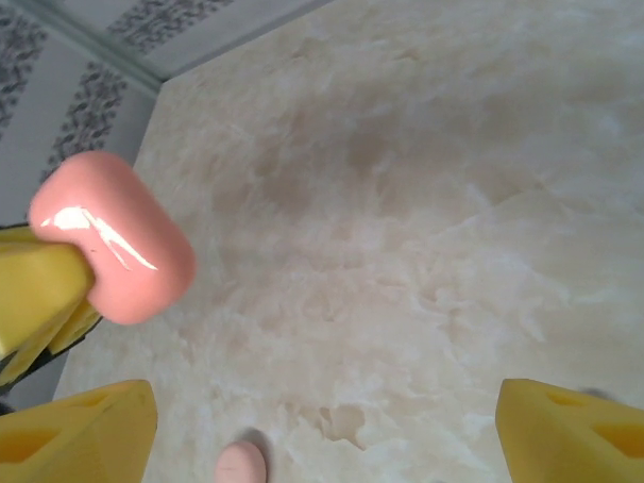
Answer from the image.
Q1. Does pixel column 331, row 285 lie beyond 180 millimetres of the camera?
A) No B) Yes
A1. B

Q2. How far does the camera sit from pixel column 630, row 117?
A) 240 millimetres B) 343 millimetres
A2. A

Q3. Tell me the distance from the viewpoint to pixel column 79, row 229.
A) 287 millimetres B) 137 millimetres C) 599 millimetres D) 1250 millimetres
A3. B

